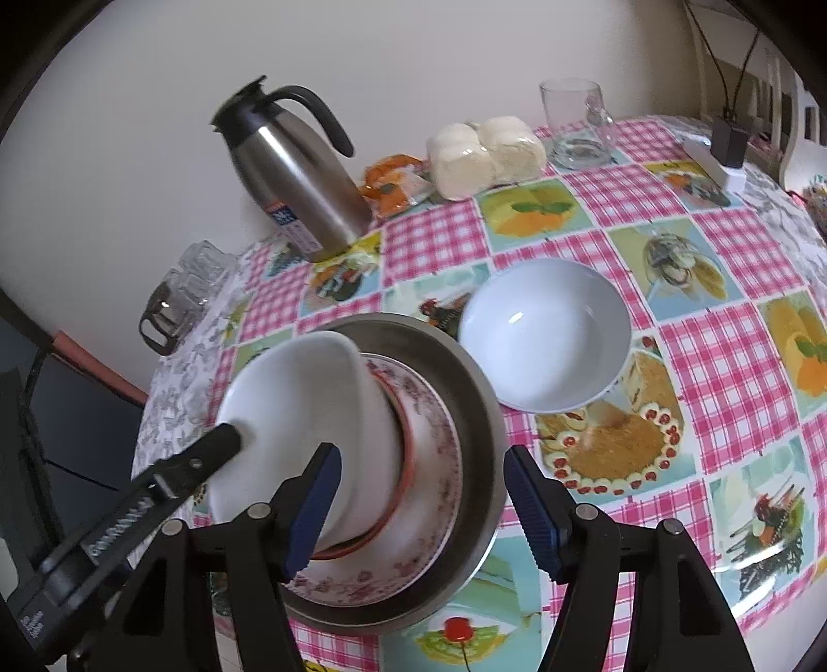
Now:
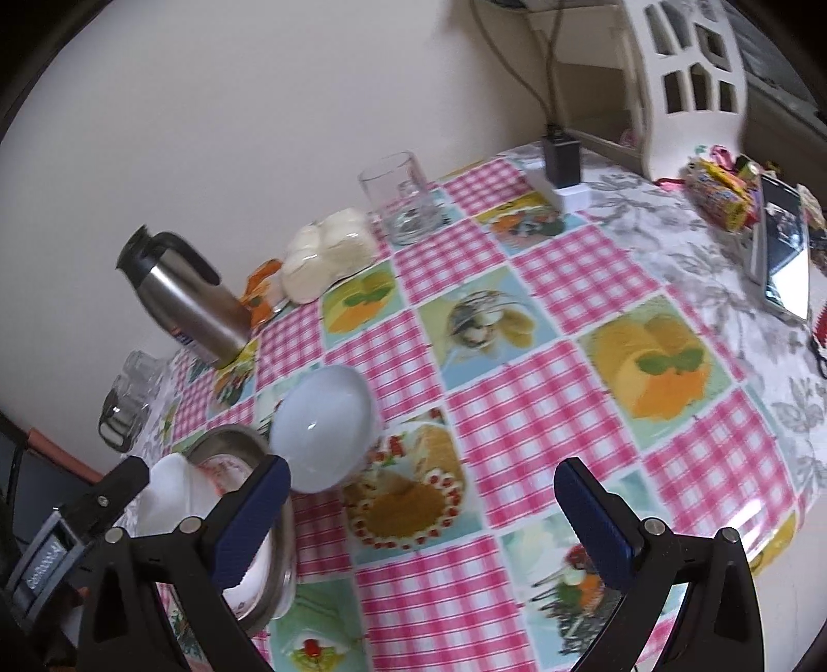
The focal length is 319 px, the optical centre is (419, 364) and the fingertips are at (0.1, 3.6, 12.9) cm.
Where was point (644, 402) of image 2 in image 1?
[802, 377]
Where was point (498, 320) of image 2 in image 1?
[692, 266]
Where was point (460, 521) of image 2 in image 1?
[677, 464]
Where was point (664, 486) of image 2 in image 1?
[812, 454]
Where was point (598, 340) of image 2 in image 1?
[771, 312]
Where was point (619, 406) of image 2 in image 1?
[788, 375]
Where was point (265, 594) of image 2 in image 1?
[448, 552]
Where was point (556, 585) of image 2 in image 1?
[746, 535]
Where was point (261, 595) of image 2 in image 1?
[438, 554]
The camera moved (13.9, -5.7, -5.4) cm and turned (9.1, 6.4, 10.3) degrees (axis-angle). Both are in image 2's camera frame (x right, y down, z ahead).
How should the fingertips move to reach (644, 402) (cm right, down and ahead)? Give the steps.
Match in image 1: (802, 377)
Lens distortion: too large to triangulate
Depth: about 20.4 cm
Right of the camera: about 17.7 cm
Down from the camera: about 3.0 cm
Offset = (right, down, depth) - fingertips = (17.7, 3.0, 20.4) - (0.1, 3.6, 12.9) = (17.6, -0.6, 7.5) cm
Would closing now pinch that exact spot? no
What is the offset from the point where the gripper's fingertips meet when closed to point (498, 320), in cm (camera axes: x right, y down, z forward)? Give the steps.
Match in image 1: (692, 266)
Lens distortion: too large to triangulate
Depth: about 30.2 cm
Right of the camera: about 7.7 cm
Down from the camera: about -4.3 cm
Offset = (right, down, depth) - fingertips = (7.7, -4.3, 30.2) - (0.1, 3.6, 12.9) = (7.6, -7.9, 17.3) cm
Would closing now pinch that exact spot? no
